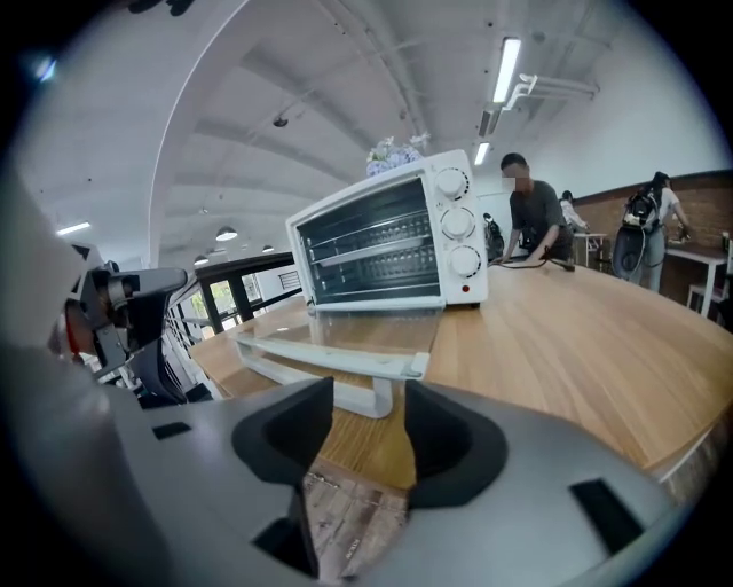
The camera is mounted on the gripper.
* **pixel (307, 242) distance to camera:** 17 inches
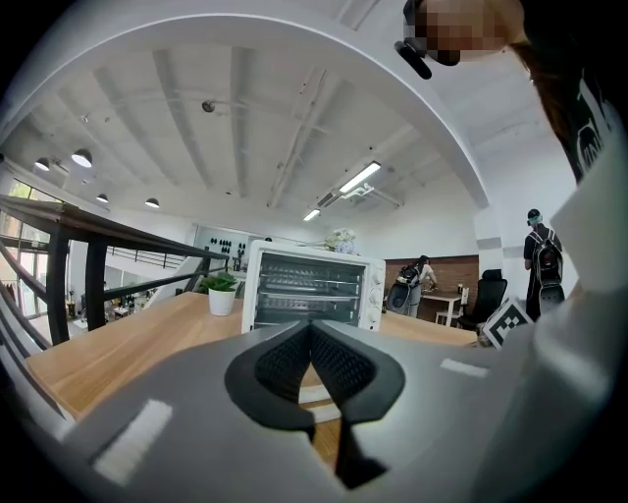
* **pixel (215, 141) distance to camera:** 115 inches
